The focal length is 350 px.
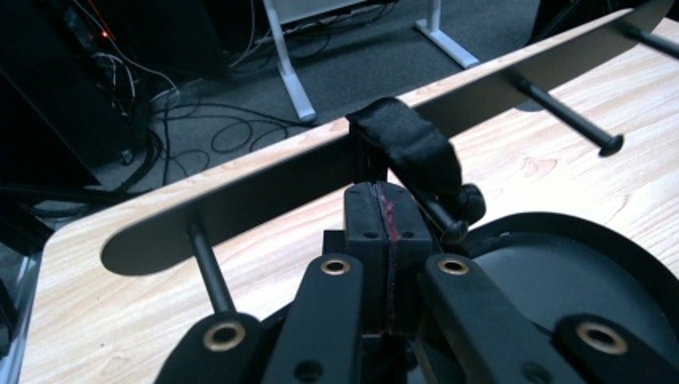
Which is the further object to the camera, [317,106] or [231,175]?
[317,106]

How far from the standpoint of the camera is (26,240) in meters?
1.074

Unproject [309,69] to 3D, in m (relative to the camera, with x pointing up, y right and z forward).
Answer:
(0.556, -0.128, 1.579)

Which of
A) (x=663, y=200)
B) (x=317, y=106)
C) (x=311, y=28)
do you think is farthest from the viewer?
(x=311, y=28)

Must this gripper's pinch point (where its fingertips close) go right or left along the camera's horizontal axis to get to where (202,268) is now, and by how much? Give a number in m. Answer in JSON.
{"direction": "left", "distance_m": 0.042}

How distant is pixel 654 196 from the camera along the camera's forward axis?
298 millimetres

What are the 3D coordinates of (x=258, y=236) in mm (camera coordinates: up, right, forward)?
(-42, -75, 328)

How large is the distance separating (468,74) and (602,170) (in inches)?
7.49

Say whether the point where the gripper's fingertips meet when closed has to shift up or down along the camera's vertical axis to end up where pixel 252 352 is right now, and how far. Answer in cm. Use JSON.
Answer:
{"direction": "down", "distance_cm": 1.8}

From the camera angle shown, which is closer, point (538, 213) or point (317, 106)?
point (538, 213)

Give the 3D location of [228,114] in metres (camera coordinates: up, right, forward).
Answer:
(0.324, -0.461, 1.454)

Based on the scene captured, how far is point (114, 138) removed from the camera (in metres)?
1.261

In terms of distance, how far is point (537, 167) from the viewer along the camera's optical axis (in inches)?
13.13

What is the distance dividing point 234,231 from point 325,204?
232 millimetres

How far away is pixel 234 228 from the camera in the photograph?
10.9cm

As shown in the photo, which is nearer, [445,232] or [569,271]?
[445,232]

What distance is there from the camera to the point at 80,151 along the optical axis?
122.4 centimetres

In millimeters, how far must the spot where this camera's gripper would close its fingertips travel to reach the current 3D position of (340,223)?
215

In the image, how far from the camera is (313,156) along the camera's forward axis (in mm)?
108

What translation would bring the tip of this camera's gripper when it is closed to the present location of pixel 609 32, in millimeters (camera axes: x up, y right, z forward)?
(73, 103, 32)

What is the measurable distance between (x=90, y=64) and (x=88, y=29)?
0.697 ft

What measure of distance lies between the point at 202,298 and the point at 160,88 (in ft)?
5.133

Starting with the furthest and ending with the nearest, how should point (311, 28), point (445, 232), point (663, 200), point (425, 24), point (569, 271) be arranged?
point (311, 28), point (425, 24), point (663, 200), point (569, 271), point (445, 232)

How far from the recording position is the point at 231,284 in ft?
0.989

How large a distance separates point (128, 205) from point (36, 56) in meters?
0.982

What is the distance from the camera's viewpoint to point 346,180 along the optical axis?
10.6 cm

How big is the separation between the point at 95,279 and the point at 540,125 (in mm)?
471
